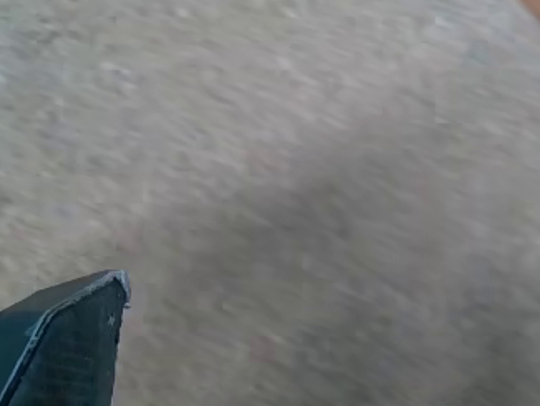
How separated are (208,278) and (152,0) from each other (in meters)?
0.106

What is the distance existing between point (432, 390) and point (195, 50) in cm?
12.9

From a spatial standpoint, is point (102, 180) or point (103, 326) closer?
point (103, 326)

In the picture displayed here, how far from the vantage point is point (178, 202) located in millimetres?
184

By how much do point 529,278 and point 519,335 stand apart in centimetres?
1.8

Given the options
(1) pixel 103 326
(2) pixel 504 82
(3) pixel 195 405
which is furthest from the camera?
(2) pixel 504 82

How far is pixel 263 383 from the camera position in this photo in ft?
0.516

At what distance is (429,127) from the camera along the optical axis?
0.667 ft

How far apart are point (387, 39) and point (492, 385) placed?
4.74 inches

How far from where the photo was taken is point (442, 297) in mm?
172

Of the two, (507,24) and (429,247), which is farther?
(507,24)

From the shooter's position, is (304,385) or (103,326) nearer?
(103,326)

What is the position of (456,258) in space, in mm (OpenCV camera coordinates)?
(52, 15, 179)

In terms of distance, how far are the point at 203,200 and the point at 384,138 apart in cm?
5.9

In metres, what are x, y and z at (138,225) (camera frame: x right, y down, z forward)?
(-0.035, 0.006, 0.179)

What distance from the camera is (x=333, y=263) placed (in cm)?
17.6

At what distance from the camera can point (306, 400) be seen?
0.155 metres

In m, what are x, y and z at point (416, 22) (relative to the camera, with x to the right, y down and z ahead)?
(0.051, -0.062, 0.228)

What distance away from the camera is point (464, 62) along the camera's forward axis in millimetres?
219

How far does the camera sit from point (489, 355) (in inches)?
6.44

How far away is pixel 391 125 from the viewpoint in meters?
0.203

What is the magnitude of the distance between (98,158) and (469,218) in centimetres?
10.8

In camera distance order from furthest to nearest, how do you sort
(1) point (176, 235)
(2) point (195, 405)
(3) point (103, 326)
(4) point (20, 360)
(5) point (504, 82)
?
(5) point (504, 82) > (1) point (176, 235) > (2) point (195, 405) > (3) point (103, 326) > (4) point (20, 360)
